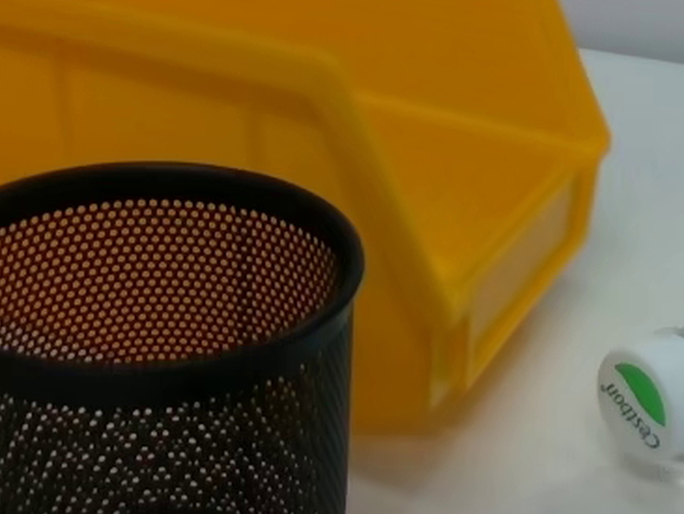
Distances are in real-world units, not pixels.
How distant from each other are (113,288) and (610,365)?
0.138 m

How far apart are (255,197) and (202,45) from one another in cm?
5.6

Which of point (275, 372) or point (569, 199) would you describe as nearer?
point (275, 372)

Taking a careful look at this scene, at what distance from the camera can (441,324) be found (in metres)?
0.284

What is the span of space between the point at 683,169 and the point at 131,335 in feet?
1.109

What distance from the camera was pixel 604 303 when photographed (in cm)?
41.4

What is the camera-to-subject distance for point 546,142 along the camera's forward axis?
390mm

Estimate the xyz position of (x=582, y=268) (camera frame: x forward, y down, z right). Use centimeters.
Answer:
(43.7, 0.4, 9.3)

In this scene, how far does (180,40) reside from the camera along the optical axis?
28.7 centimetres

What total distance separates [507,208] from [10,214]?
204 millimetres

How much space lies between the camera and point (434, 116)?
40.6cm

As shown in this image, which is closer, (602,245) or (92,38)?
(92,38)

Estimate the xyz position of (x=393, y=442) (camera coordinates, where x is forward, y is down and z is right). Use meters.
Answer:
(0.337, 0.055, 0.015)

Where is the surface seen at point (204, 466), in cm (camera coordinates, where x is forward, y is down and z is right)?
(19.6, 3.6, -2.3)

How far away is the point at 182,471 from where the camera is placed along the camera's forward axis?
0.195 meters

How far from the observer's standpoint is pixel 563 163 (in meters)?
0.370

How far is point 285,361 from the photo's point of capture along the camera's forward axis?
0.633 feet

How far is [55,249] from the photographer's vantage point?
0.247 meters

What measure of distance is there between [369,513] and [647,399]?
3.19 inches

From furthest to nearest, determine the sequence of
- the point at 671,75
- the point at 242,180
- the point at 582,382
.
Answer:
the point at 671,75 → the point at 582,382 → the point at 242,180

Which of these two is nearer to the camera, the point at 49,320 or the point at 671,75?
the point at 49,320

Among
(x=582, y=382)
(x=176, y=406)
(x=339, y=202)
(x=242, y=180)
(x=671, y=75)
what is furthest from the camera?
(x=671, y=75)

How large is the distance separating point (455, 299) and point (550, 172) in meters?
0.113
